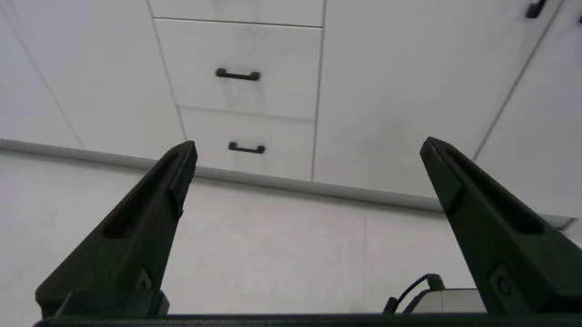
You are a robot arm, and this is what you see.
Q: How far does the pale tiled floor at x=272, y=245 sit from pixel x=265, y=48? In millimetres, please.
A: Somewhere around 502 mm.
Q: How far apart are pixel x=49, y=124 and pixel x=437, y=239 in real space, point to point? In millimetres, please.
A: Roughly 1217 mm.
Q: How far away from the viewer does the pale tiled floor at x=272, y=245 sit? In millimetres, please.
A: It's roughly 820 mm from the lens.
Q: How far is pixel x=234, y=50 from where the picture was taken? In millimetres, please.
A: Around 642 mm.
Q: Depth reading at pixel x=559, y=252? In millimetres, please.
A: Roughly 77 mm.
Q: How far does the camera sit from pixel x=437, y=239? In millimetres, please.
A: It's roughly 836 mm from the lens.
